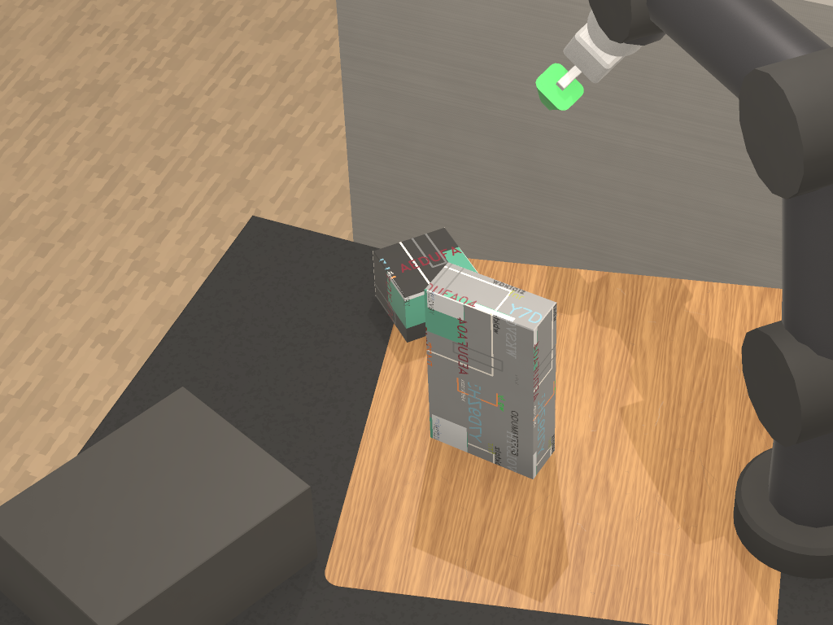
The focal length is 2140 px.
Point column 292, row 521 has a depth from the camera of 163 cm.
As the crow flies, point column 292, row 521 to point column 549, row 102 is 44 cm.
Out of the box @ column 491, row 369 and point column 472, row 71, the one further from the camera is point column 472, row 71.
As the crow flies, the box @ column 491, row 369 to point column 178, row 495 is 26 cm.
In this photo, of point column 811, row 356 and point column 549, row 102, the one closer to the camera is point column 811, row 356.
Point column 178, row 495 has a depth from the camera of 162 cm.
